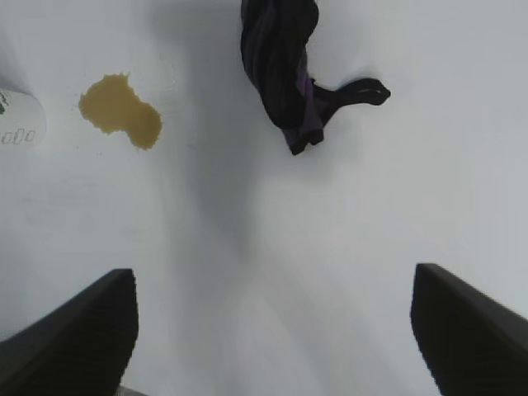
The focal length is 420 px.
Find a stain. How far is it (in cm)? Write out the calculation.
Pixel: (110, 105)
Edges: (95, 83), (149, 148)
Size in pixels = √((149 - 95)² + (148 - 83)²) = 85 px
True size ≈ 8.6 cm
Depth = focal length · true size / size in pixels = 420 · 8.6 / 85 = 42.5 cm
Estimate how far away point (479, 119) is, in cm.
29.8
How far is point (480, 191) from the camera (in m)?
0.30
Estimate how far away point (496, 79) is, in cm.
29.2
